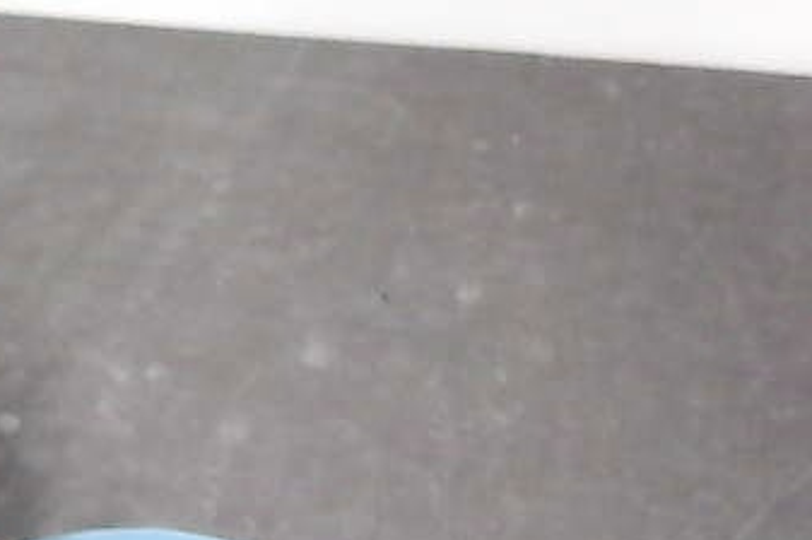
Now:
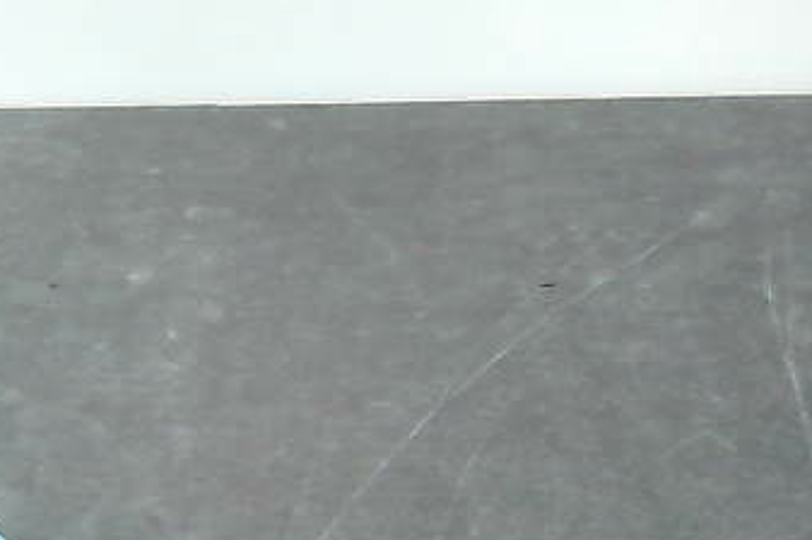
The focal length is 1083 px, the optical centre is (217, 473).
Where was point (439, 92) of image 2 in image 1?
[792, 62]
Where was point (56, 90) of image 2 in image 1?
[380, 23]
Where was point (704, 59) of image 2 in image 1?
out of view
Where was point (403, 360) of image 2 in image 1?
[734, 443]
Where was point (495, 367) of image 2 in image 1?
out of view
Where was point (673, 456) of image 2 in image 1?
out of view
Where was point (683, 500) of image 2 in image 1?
out of view
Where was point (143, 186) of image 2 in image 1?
[470, 168]
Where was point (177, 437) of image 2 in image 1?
[508, 507]
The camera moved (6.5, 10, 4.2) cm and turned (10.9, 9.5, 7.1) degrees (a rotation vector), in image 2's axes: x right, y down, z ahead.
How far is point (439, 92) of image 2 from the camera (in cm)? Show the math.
Match in image 1: (792, 62)
Lens distortion: small
With the camera's turn undone = (792, 62) rotated by (-10.9, -9.5, -7.1) degrees = (520, 254)
Disparity in y = 254 − 92 = 162 px
Pixels from centre = 254 − 473 = -219 px
Depth = (focal length × move down − pixels from centre × move ahead) / disparity = (1083 × 10 − (-219) × 4.2) / 162 = (10830 − (-919.8)) / 162 = 11749.8 / 162 = 72.5 cm
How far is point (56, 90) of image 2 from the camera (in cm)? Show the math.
Match in image 1: (380, 23)
Lens distortion: small
With the camera's turn undone = (380, 23) rotated by (-10.9, -9.5, -7.1) degrees = (154, 247)
Disparity in y = 247 − 90 = 157 px
Pixels from centre = 247 − 473 = -226 px
Depth = (focal length × move down − pixels from centre × move ahead) / disparity = (1083 × 10 − (-226) × 4.2) / 157 = (10830 − (-949.2)) / 157 = 11779.2 / 157 = 75.0 cm
